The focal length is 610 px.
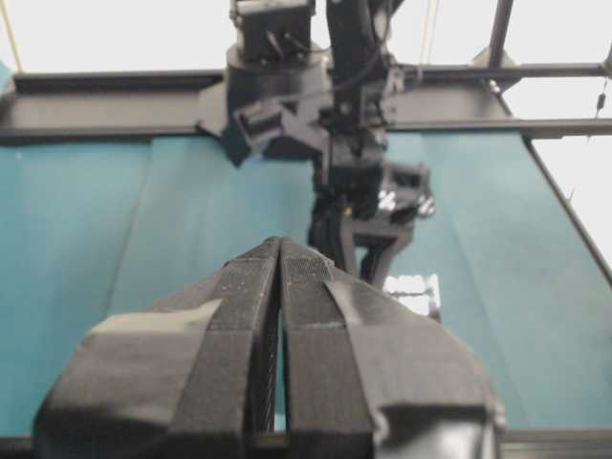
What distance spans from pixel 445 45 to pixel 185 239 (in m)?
1.280

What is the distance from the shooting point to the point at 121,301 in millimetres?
524

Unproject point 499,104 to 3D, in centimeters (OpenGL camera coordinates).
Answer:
(27.8, 16.4, -82.4)

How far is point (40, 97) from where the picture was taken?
2.776 feet

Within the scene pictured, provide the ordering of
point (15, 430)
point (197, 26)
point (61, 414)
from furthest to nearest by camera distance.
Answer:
point (197, 26) > point (15, 430) > point (61, 414)

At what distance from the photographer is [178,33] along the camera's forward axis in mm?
1518

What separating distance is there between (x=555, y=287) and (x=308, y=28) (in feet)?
1.244

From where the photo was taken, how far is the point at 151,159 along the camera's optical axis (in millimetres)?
714

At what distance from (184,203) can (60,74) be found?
0.375 meters

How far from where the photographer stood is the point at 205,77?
0.871m

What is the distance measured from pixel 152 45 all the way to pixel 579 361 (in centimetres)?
132.3

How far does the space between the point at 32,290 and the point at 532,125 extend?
1.976 ft

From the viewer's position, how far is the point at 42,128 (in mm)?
760

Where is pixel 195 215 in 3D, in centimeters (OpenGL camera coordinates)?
(-10.2, 1.0, -62.4)

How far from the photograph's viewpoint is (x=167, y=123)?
779mm

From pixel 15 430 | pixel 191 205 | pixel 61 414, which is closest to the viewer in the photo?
pixel 61 414

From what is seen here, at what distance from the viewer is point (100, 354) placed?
6.8cm

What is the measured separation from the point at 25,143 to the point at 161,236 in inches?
10.81

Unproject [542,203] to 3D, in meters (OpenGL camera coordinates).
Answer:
(0.262, 0.023, -0.642)

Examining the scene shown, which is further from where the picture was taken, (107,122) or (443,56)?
(443,56)

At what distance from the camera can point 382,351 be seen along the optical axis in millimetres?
70

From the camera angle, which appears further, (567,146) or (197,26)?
(197,26)
